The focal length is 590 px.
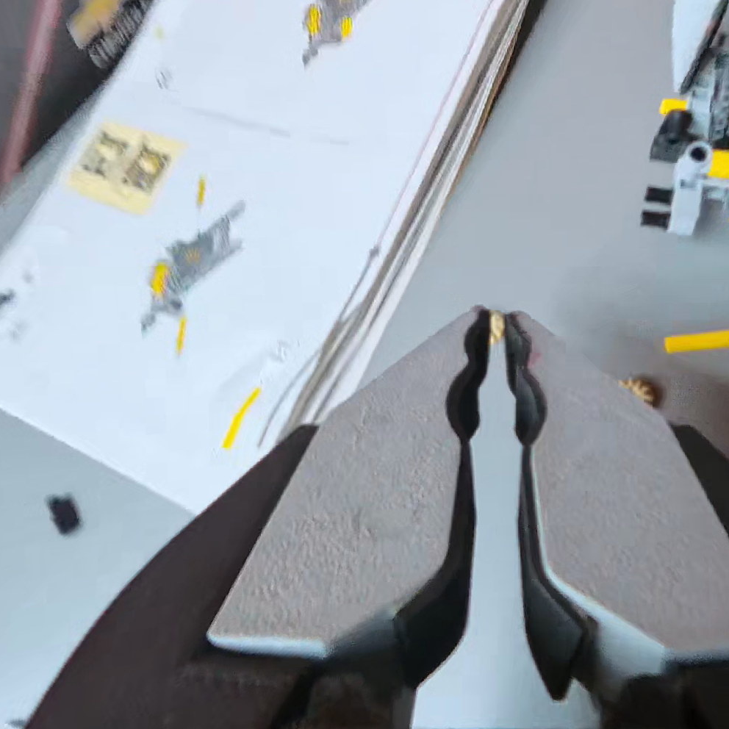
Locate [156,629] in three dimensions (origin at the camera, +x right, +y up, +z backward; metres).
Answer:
(-0.021, -0.029, -0.073)

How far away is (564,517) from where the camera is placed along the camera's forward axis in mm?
75

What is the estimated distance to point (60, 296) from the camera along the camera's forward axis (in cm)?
29.4

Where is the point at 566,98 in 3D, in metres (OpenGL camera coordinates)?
(0.078, 0.100, -0.211)

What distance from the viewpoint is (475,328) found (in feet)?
0.399

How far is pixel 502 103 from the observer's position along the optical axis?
22.5cm

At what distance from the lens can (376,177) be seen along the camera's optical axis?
230mm

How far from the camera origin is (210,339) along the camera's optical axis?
24.4cm

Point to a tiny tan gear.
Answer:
(495,326)

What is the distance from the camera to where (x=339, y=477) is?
89 millimetres

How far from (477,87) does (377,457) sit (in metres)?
0.183

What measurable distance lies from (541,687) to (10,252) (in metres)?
0.299

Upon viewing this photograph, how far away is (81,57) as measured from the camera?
0.334 metres
